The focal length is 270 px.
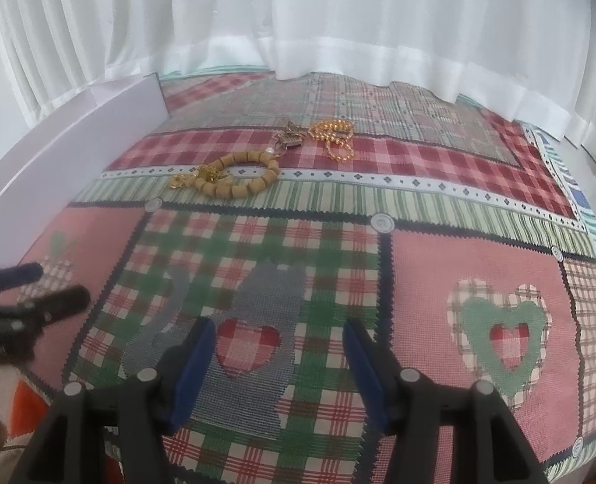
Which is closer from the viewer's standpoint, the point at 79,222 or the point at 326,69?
the point at 79,222

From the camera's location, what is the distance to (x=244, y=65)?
0.557 metres

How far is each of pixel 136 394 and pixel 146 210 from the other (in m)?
0.262

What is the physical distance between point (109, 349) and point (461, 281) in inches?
12.06

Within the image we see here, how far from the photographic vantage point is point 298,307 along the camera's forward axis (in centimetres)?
20.0

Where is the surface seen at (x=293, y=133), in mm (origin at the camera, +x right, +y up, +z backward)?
(-5, 144, -335)

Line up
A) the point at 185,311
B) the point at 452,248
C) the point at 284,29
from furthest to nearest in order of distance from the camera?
1. the point at 284,29
2. the point at 452,248
3. the point at 185,311

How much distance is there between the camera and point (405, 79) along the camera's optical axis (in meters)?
0.480

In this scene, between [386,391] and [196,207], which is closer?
[386,391]

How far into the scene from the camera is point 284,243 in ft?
0.775

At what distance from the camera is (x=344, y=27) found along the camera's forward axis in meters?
0.413

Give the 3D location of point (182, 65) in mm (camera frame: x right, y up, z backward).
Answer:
(-295, 474, -552)

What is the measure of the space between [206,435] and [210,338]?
0.098m

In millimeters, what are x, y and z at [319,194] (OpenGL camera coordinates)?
(22, 48, -272)

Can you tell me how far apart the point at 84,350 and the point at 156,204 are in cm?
17.9

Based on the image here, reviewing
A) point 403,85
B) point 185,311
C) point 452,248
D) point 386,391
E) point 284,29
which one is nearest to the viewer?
point 386,391

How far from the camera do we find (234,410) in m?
0.151

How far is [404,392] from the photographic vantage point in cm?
6.8

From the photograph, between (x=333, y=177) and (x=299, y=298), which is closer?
(x=299, y=298)

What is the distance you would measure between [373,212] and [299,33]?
0.428 meters

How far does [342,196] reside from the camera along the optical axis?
26.9 cm

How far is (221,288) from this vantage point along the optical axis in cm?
21.1

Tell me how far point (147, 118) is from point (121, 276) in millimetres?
306
